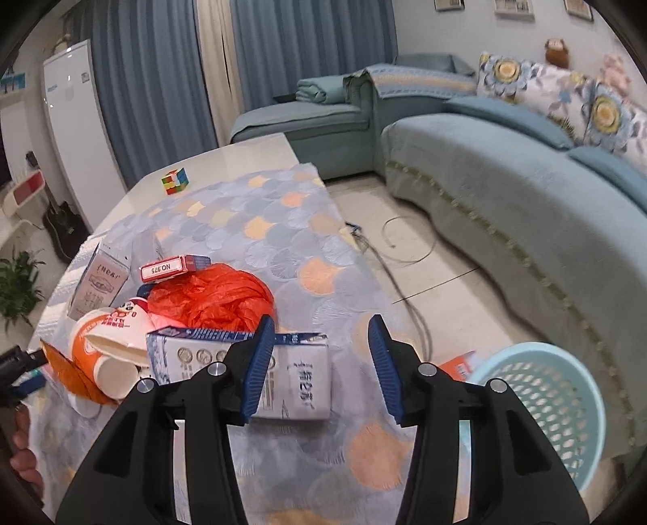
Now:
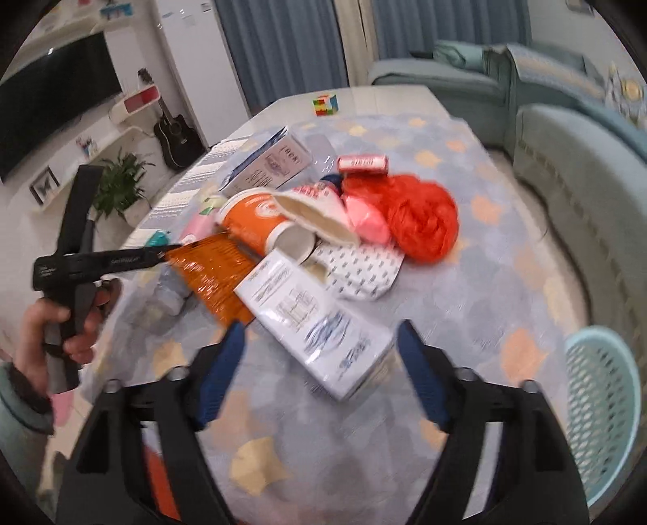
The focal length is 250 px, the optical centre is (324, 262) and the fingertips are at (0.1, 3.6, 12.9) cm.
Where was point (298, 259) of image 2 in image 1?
[126, 387]
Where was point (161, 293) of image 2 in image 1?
[54, 418]
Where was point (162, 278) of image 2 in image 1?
[52, 401]
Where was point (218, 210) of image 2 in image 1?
[67, 340]
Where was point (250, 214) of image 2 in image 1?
[81, 349]
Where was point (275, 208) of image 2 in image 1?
[91, 345]
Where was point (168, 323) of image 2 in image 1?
[61, 452]
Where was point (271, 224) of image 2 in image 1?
[93, 361]
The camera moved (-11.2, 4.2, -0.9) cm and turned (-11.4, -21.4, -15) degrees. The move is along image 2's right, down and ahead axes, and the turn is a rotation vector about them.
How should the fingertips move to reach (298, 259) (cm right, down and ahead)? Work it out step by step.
Same point in image 1: (126, 387)
Lens distortion: too large to triangulate
Estimated depth ≈ 25.7 cm
Right of the camera = (x - centre x) × depth / focal length = (298 - 324) × 25.7 / 250 = -2.7 cm
Down from the camera = (y - centre y) × depth / focal length = (259 - 262) × 25.7 / 250 = -0.3 cm
From the fingertips = (right, down, depth) - fingertips = (-2.7, -0.3, 25.7) - (0.1, 3.6, 12.9) = (-2.8, -3.9, 12.8) cm
Between the fingers? no
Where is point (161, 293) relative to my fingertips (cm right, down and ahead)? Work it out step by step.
Same point in image 1: (54, 418)
Lens distortion: too large to triangulate
Estimated depth ≈ 23.7 cm
Right of the camera ≈ -18.4 cm
Down from the camera ≈ 3.5 cm
From the fingertips = (right, down, depth) - fingertips = (-18.4, 3.5, 23.7) - (0.1, 3.6, 12.9) = (-18.5, -0.1, 10.8) cm
Between the fingers? no
